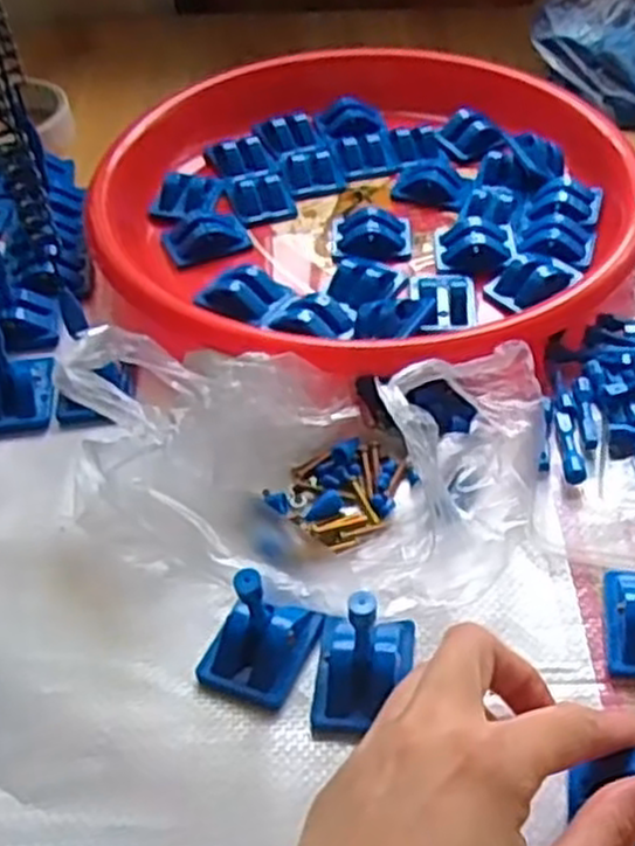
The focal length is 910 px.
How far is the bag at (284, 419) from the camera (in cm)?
37.3
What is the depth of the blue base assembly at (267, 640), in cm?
32.0
